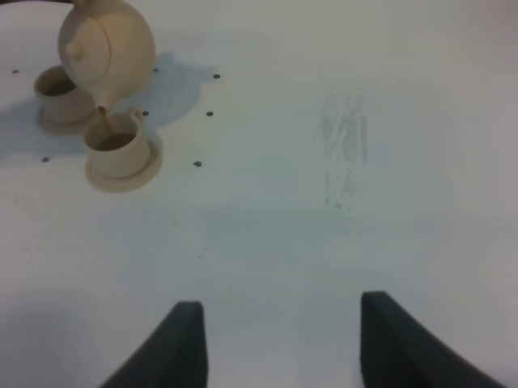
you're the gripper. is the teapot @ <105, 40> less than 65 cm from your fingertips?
yep
